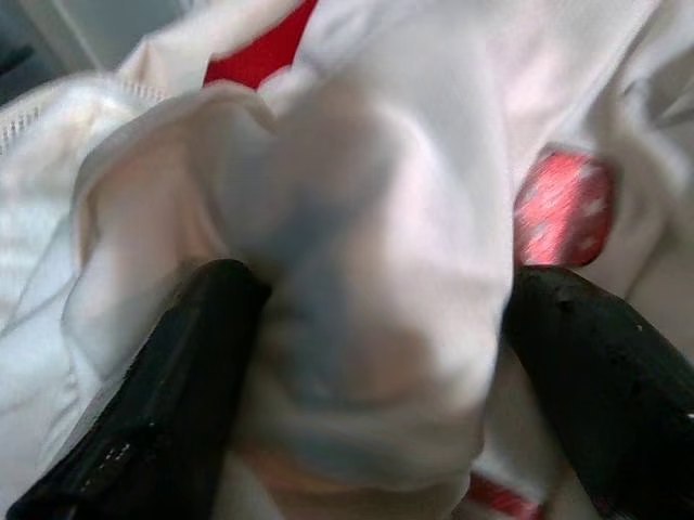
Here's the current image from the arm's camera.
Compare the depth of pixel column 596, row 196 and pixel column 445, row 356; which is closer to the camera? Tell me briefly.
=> Pixel column 445, row 356.
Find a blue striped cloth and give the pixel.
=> The camera can't see the blue striped cloth from here.
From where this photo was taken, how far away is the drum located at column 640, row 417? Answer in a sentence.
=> I can't tell, because I don't see any drum.
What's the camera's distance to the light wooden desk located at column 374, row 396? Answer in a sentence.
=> I can't tell, because I don't see any light wooden desk.
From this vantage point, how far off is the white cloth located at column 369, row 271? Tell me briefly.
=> Somewhere near 7.0 cm.
